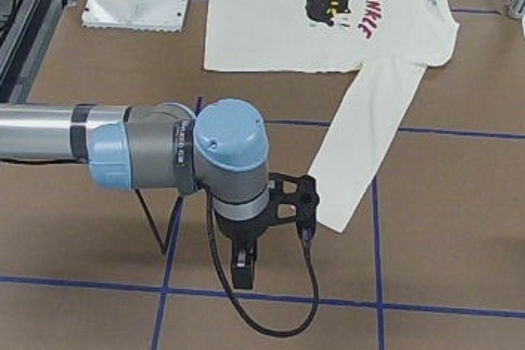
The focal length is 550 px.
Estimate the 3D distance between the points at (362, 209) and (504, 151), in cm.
35.6
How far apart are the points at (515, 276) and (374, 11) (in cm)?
75.2
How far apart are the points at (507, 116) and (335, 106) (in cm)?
39.5
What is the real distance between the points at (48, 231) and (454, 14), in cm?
111.9
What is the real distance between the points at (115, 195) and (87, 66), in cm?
37.6
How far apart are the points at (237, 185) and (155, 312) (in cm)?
50.5
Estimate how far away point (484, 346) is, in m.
0.967
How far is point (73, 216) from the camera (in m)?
1.110
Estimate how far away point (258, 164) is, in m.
0.594
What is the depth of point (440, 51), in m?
1.364
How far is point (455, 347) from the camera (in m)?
0.966
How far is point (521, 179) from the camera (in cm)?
115.7
